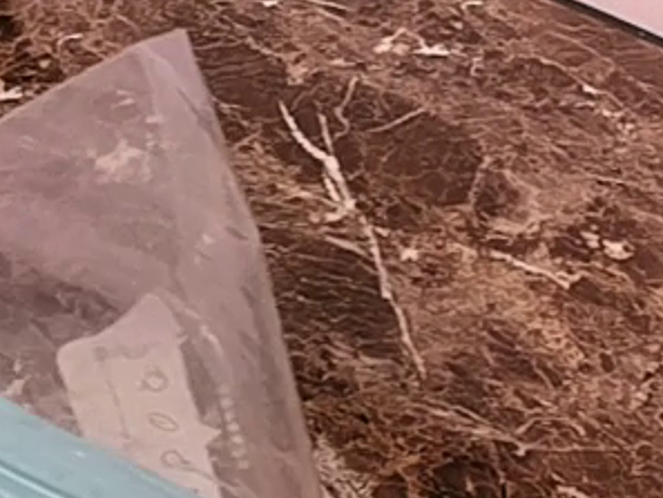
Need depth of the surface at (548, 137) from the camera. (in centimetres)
41.2
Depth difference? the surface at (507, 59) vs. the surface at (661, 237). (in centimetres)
5.9
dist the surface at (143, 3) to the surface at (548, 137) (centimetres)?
25.8
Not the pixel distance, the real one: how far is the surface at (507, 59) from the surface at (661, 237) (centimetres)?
14.0
